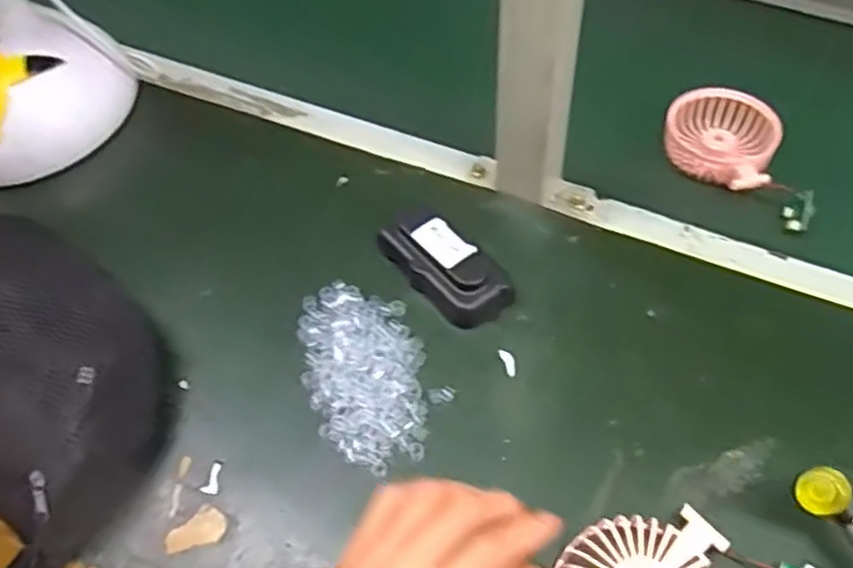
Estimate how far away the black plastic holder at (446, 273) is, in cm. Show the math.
Edges: (398, 224), (497, 318)
Real span ≈ 9.6 cm
Span in the image = √((497 - 398)² + (318 - 224)²) = 137 px
Focal length ≈ 720 px
Depth = focal length · real span / span in the image = 720 · 9.6 / 137 = 50.5 cm
